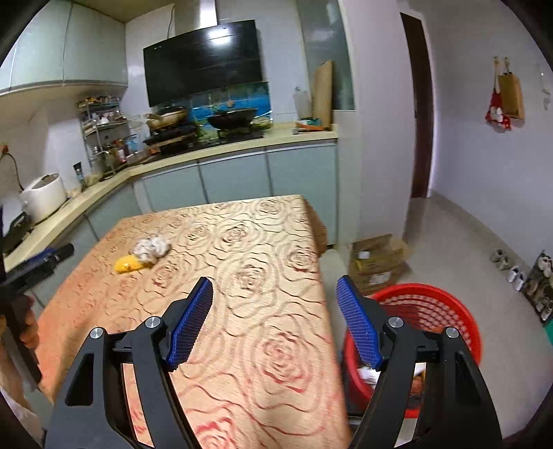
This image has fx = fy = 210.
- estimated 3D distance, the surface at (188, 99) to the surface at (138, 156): 21.9 inches.
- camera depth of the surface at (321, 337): 9.0 inches.
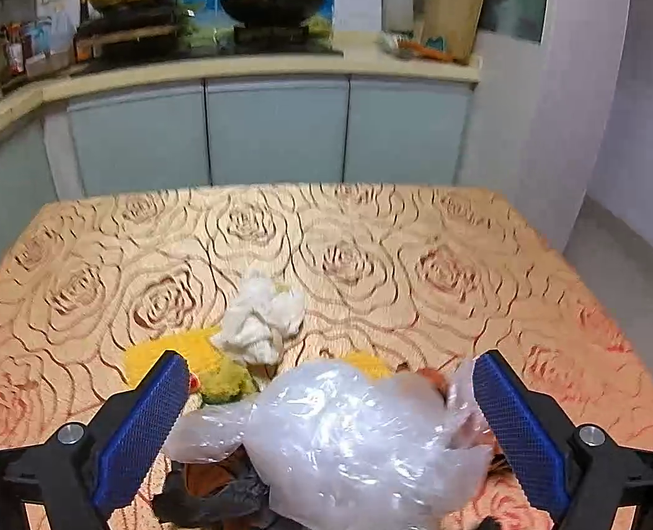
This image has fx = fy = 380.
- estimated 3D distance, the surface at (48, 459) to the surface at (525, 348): 12.5 inches.
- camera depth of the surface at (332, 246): 15.0 inches.
